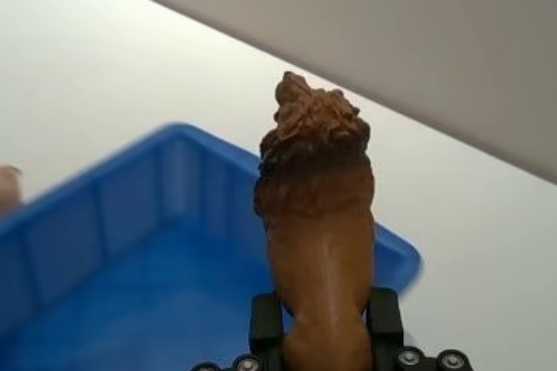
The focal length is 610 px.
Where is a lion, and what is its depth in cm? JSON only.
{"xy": [317, 235], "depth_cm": 16.0}
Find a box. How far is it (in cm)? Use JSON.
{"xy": [78, 210], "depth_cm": 33.2}
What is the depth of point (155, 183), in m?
0.379
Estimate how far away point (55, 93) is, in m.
0.527
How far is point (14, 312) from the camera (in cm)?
32.2
